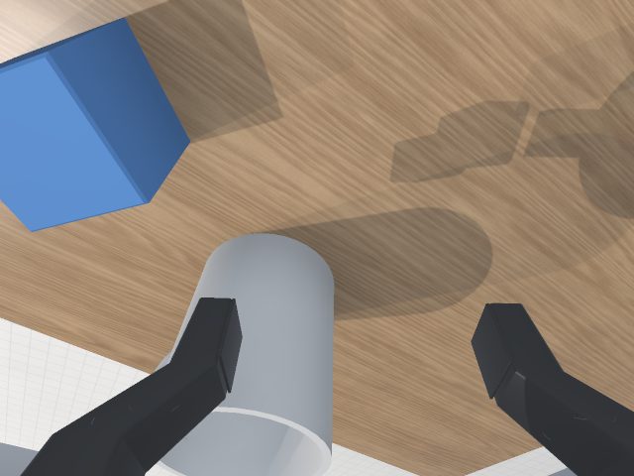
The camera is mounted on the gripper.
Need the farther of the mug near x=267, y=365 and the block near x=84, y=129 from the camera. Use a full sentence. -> Given the mug near x=267, y=365 and the block near x=84, y=129, the farther one from the lens is the mug.
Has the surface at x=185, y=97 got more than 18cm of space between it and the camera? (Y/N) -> N
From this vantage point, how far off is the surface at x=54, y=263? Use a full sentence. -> From the lens, the surface at x=54, y=263 is about 20.0cm away.
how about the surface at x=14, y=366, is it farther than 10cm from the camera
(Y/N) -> Y
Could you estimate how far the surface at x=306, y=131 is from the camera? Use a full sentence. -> Along the camera's viewing axis, the surface at x=306, y=131 is 14.9cm out.
